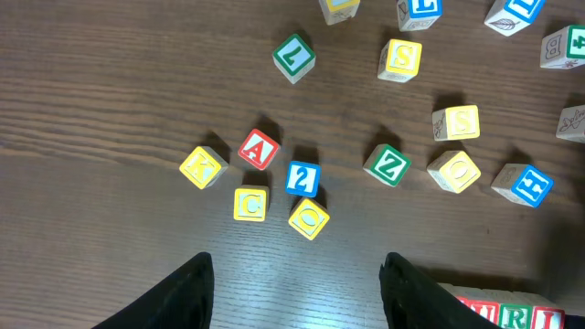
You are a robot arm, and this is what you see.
- The yellow-faced cube at pixel (309, 216) within 9 centimetres of the fingers' ends?
= no
- How far must you still advance to be level with the green-edged cube at pixel (387, 164) (cm)? Digits only.
= 17.7
- Tell me which way, left or right, the TCP should go for the green-edged cube at pixel (387, 164).
= right
